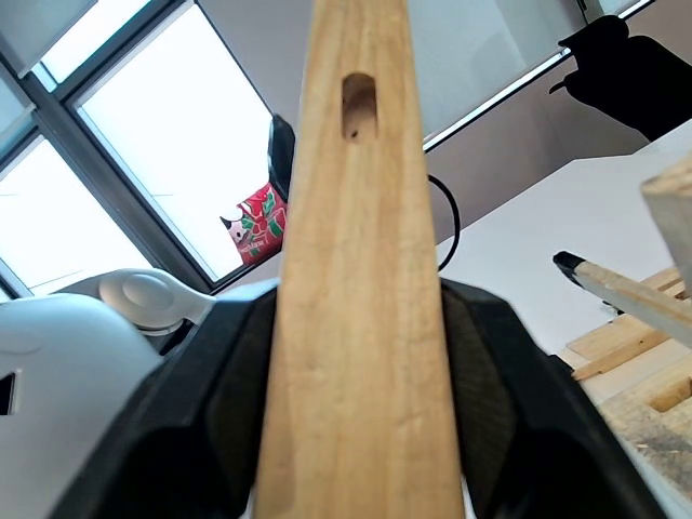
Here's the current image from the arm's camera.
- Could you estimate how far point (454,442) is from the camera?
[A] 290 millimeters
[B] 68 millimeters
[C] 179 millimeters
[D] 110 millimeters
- B
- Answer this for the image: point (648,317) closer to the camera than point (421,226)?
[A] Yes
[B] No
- B
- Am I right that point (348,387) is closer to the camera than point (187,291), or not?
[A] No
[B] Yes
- B
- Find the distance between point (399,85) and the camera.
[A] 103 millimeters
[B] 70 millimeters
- A
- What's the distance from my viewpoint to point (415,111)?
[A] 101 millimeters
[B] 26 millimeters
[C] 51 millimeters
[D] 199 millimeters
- A
